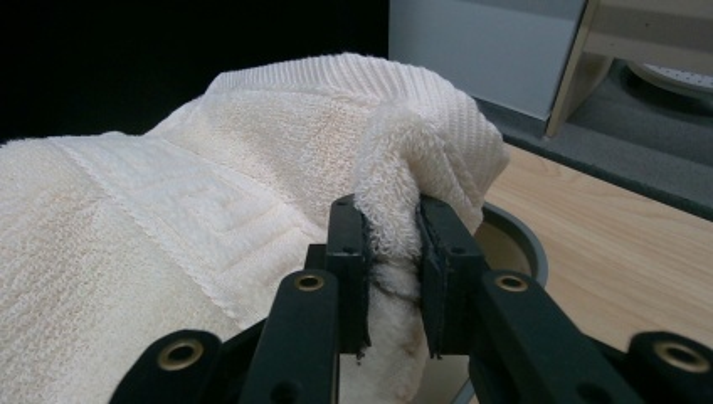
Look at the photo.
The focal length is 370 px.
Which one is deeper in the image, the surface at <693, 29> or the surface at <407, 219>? the surface at <693, 29>
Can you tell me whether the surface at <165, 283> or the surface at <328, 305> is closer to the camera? the surface at <328, 305>
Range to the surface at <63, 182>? approximately 4.8 inches
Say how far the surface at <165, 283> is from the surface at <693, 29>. approximately 51.5 inches
